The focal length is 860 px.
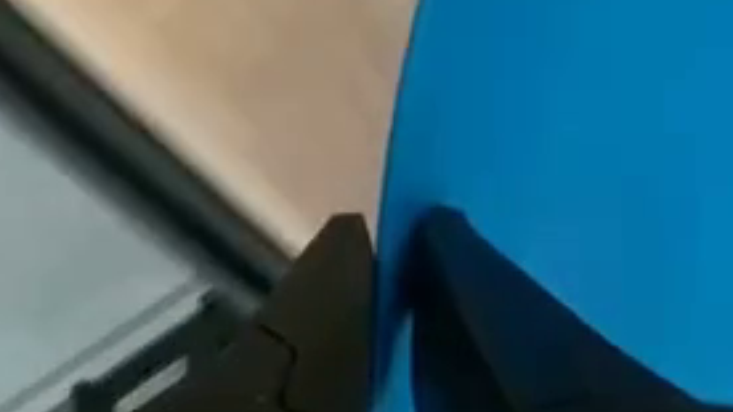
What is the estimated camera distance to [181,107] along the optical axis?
162 millimetres

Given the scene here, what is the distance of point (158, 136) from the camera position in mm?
165

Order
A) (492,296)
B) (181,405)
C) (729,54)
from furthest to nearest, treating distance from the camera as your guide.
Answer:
(729,54)
(492,296)
(181,405)

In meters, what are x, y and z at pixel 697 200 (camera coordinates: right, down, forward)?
(0.052, -0.001, 0.145)

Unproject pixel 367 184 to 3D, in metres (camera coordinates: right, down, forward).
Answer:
(0.000, -0.005, 0.185)

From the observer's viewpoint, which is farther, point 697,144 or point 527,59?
point 697,144

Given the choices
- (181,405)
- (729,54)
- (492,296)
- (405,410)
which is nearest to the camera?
(181,405)

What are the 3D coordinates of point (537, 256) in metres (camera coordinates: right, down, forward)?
(0.024, 0.007, 0.128)

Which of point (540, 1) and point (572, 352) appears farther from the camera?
point (540, 1)

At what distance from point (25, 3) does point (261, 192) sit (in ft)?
0.20

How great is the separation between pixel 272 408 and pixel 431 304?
0.03 meters

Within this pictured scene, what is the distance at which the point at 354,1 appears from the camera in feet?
0.52

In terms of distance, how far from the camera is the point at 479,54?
10.5cm

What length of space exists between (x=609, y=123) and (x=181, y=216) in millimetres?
87

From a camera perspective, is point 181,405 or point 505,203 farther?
point 505,203

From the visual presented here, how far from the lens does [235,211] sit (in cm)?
18.0

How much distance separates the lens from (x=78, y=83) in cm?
15.2

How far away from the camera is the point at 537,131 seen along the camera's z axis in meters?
0.12

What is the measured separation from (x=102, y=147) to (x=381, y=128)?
0.06m

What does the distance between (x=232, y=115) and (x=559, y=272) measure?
7.0cm

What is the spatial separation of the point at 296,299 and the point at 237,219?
10.3cm

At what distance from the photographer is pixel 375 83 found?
6.70 inches

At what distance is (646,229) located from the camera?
14.1 cm
